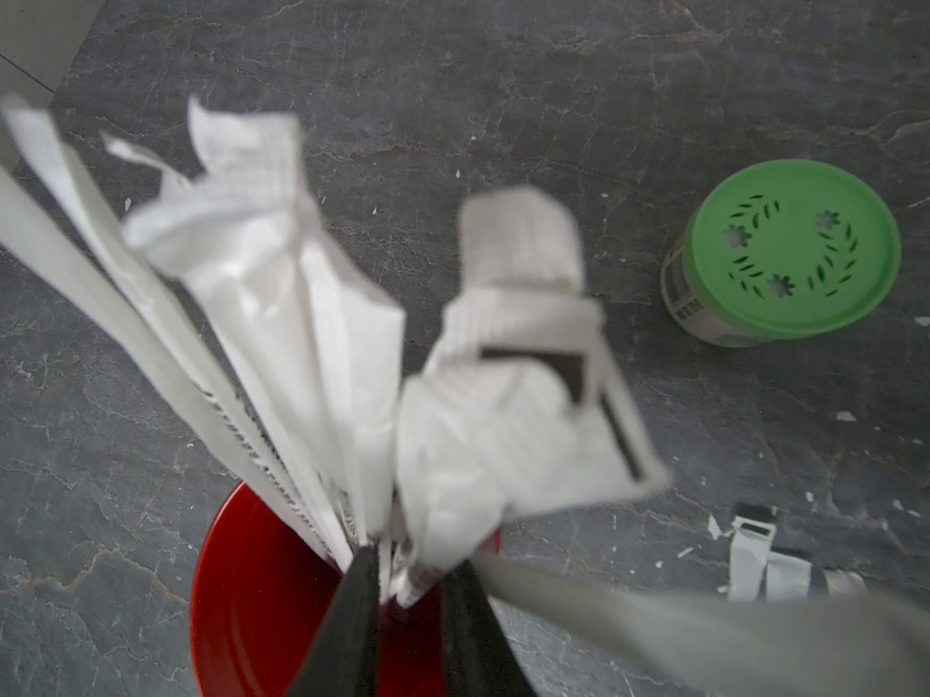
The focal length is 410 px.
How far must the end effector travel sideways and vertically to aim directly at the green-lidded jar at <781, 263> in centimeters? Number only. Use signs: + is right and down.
[15, -4]
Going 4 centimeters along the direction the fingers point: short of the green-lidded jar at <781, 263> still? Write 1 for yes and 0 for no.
1
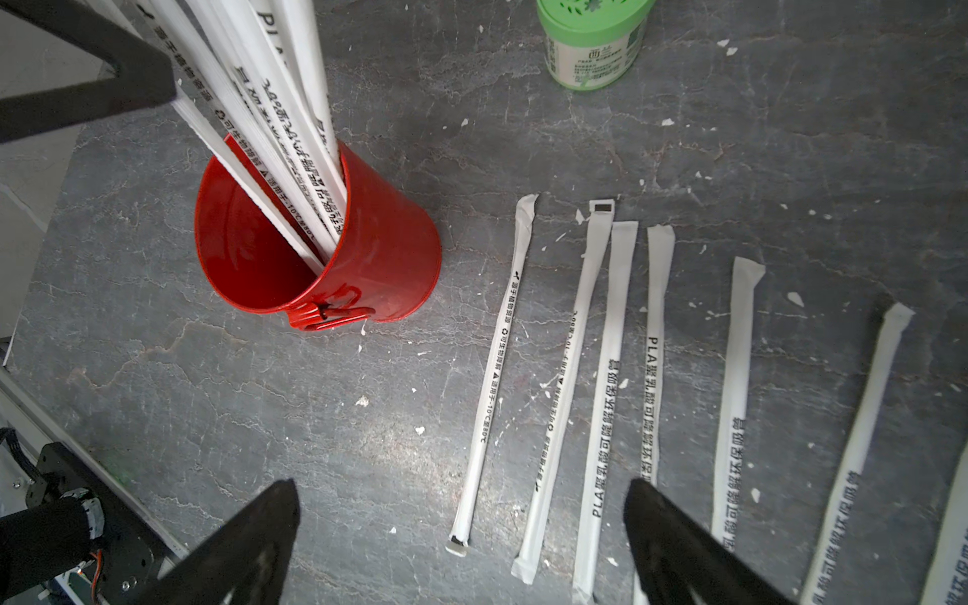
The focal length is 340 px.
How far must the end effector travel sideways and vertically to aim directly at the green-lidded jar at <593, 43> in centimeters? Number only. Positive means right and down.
[7, -12]
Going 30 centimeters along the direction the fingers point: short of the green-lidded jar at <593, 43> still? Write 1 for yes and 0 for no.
0
